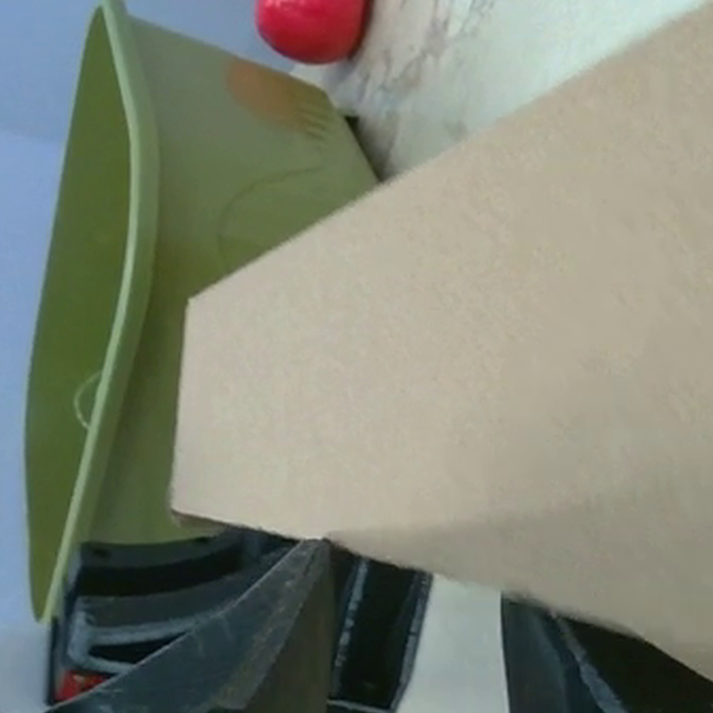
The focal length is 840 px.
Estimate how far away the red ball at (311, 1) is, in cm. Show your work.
Real size ~ 7.0 cm
Endpoints: (257, 1), (366, 1)
Size in pixels = 366 - 257 = 109 px
Depth = focal length * real size / size in pixels = 840 * 7.0 / 109 = 53.9 cm
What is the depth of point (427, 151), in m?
0.48
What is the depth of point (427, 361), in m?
0.13
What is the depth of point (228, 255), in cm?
39.6
